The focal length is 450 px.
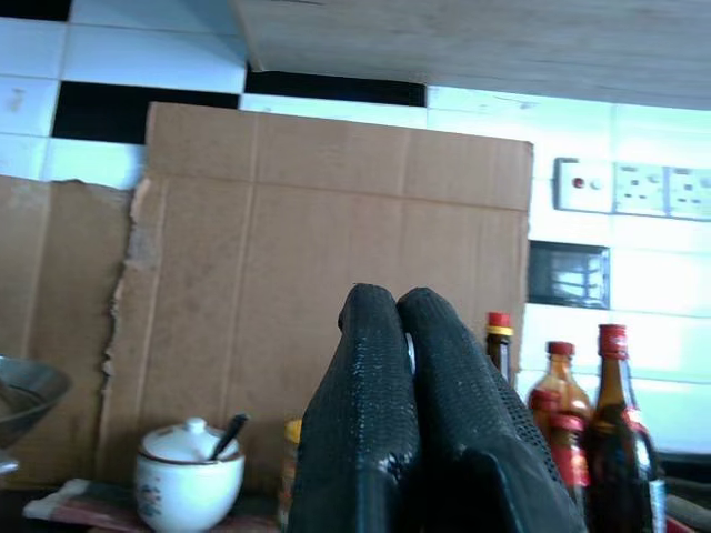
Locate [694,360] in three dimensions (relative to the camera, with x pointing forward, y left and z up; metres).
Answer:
(0.643, -0.487, -0.144)

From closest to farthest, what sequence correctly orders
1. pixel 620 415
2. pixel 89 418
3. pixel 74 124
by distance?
1. pixel 620 415
2. pixel 89 418
3. pixel 74 124

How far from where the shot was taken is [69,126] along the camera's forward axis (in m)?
0.677

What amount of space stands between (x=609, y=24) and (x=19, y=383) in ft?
2.503

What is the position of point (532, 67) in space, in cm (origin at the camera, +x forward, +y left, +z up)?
(65.3, -25.9, 27.9)

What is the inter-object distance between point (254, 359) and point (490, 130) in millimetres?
492

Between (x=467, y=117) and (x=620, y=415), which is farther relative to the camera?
(x=467, y=117)

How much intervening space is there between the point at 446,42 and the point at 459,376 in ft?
2.077

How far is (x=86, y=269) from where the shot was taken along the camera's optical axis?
60.6 centimetres

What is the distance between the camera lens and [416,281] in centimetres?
61.6

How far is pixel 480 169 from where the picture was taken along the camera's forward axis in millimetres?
646

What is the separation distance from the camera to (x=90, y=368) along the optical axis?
1.924 ft

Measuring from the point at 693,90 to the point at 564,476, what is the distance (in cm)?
62.5

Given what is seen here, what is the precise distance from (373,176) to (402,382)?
585 mm

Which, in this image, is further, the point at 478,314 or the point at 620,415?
the point at 478,314

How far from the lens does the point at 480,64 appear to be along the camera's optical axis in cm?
65.8

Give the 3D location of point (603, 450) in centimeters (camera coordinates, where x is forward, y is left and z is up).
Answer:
(43.4, -24.1, -18.4)

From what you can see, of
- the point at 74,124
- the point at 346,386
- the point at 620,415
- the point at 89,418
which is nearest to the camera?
the point at 346,386

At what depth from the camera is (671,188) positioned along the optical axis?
706mm

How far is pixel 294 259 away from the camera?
0.613 m

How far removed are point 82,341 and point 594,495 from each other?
2.031 ft

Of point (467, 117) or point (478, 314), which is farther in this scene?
point (467, 117)

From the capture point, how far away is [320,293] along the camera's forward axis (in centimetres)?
60.8
